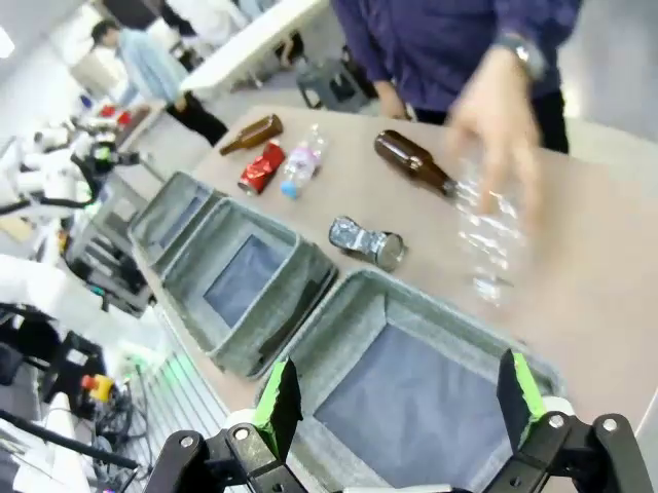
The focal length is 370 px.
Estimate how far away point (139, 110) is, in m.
2.129
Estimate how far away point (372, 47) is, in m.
0.712
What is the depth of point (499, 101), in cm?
32.2
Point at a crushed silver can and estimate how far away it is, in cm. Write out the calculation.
Location: (364, 240)
Opposite edges: (331, 226), (402, 257)
Apparent size = sqrt((402 - 331)^2 + (257 - 226)^2) = 77 px
True size: about 11.4 cm
Distance = focal length * true size / apparent size = 370 * 11.4 / 77 = 54.8 cm
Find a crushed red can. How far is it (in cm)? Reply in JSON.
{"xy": [260, 167], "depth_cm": 77.2}
